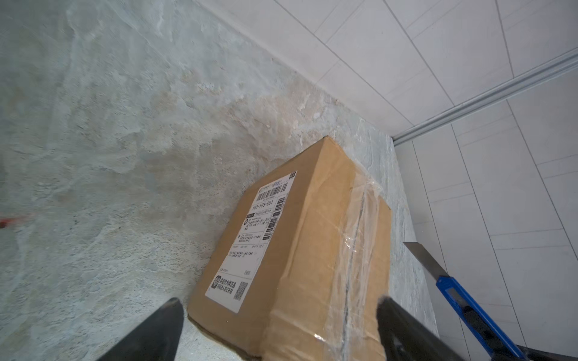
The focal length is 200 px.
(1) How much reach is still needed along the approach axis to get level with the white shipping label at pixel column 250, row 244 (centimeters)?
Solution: 8.5 centimeters.
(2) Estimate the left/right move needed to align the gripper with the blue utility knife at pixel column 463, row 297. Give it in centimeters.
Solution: 22.6 centimeters to the right.
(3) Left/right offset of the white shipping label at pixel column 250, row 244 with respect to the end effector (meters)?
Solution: 0.025 meters to the left.
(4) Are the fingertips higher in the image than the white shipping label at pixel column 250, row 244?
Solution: No.
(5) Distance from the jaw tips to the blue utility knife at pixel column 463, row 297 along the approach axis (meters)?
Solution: 0.102 meters.
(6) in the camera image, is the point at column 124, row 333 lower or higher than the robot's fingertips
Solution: Lower.
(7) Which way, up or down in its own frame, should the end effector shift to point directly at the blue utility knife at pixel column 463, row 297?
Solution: Down.
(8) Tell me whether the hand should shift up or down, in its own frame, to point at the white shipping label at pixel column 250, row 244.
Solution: Down.
